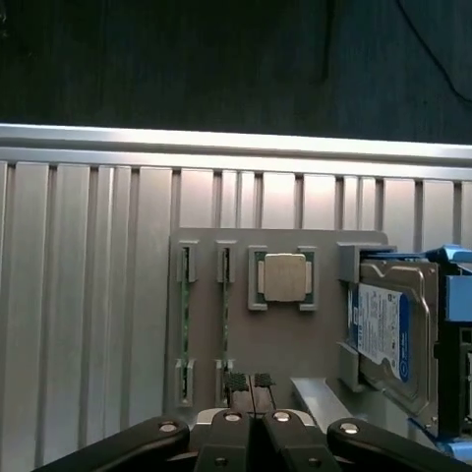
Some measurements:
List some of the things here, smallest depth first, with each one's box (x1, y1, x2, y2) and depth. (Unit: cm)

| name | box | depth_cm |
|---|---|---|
| hard disk drive | [349, 260, 439, 427] | 27.1 |
| gray plastic board | [165, 228, 387, 421] | 36.5 |

